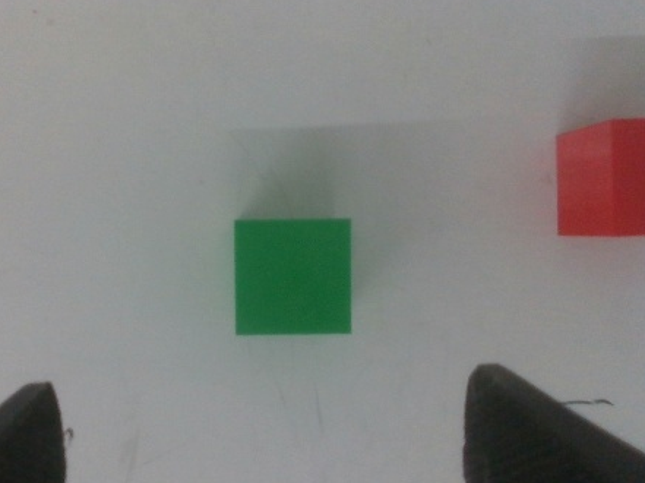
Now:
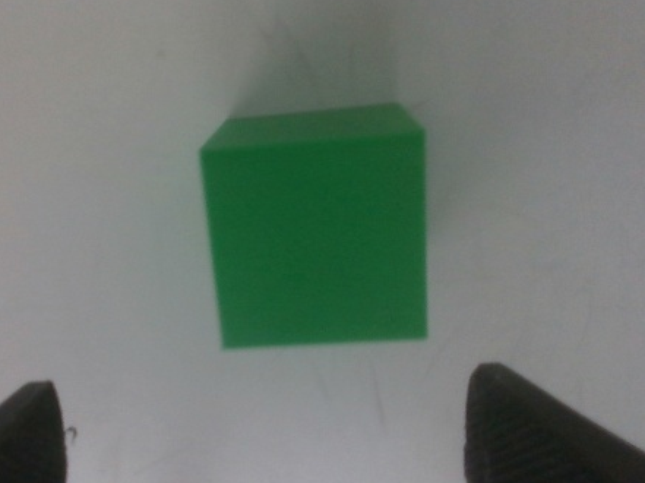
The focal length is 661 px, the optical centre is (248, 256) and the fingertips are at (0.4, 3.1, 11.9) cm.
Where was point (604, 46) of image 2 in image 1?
[445, 200]
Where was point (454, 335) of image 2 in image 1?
[367, 362]
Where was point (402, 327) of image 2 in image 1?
[339, 325]
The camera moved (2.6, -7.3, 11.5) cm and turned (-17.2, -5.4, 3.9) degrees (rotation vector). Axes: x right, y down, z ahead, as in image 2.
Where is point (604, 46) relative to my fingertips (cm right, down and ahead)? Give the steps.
Match in image 1: (445, 200)
Lens distortion: small
Without the rotation = (445, 200) rotated by (17.2, 5.4, -3.9) degrees = (522, -35)
Disparity in x = 522 − 604 = -82 px
Pixels from centre = 522 − 248 = 274 px
Depth = (focal length × move right − pixels from centre × move ahead) / disparity = (661 × 2.6 − 274 × 11.5) / (-82) = (1718.6 − 3151) / (-82) = -1432.4 / (-82) = 17.5 cm
Right of the camera = (x − centre x) × depth / focal length = (604 − 248) × 17.5 / 661 = 9.4 cm
Down from the camera = (y − centre y) × depth / focal length = (46 − 256) × 17.5 / 661 = -5.6 cm
From the fingertips = (right, down, depth) − fingertips = (9.4, -5.6, 17.5) − (0.4, 3.1, 11.9) = (9.0, -8.7, 5.6) cm
Between the fingers? no
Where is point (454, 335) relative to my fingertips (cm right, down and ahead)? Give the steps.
Match in image 1: (367, 362)
Lens distortion: small
Without the rotation = (367, 362) rotated by (17.2, 5.4, -3.9) degrees = (433, 151)
Disparity in y = 151 − 335 = -184 px
Pixels from centre = 151 − 256 = -105 px
Depth = (focal length × move down − pixels from centre × move ahead) / disparity = (661 × (-7.3) − (-105) × 11.5) / (-184) = (-4825.3 − (-1207.5)) / (-184) = -3617.8 / (-184) = 19.7 cm
Right of the camera = (x − centre x) × depth / focal length = (454 − 248) × 19.7 / 661 = 6.1 cm
Down from the camera = (y − centre y) × depth / focal length = (335 − 256) × 19.7 / 661 = 2.4 cm
From the fingertips = (right, down, depth) − fingertips = (6.1, 2.4, 19.7) − (0.4, 3.1, 11.9) = (5.7, -0.7, 7.8) cm
Between the fingers? no
